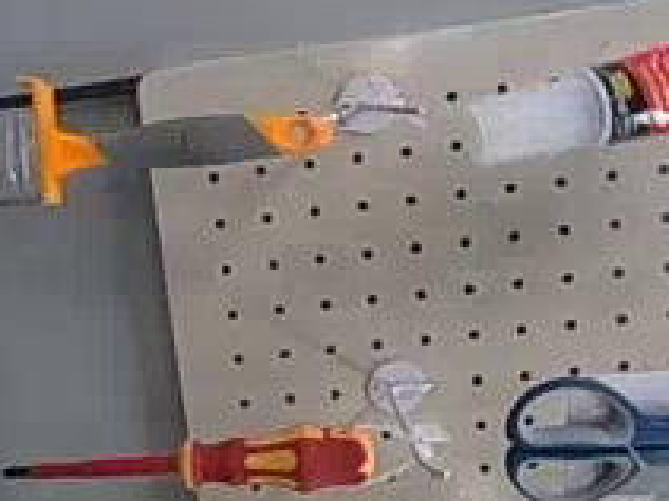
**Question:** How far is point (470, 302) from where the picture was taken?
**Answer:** roughly 44.0 cm

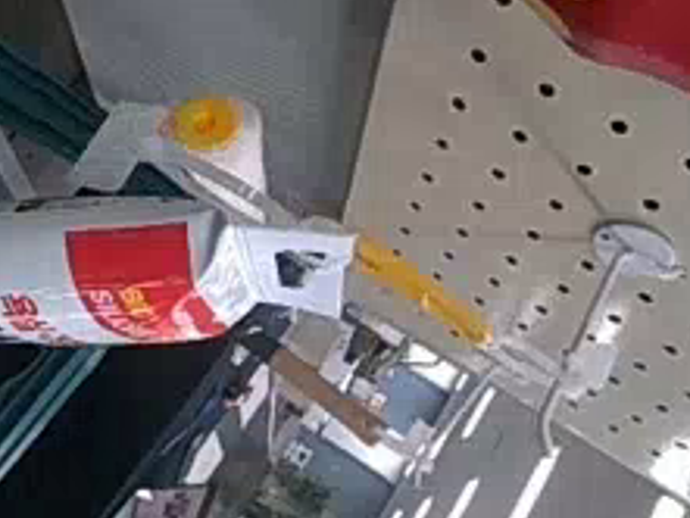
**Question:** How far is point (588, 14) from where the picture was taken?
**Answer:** roughly 12.9 cm

